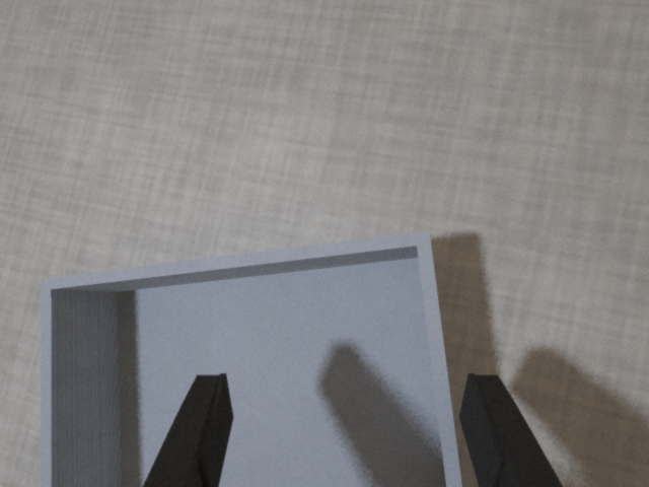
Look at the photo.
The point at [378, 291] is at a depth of 16.9 cm.
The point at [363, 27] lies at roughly 18.7 cm from the camera.
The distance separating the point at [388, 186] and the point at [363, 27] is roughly 6.7 cm.
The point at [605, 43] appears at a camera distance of 16.5 cm.
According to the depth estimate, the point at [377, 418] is 16.3 cm from the camera.
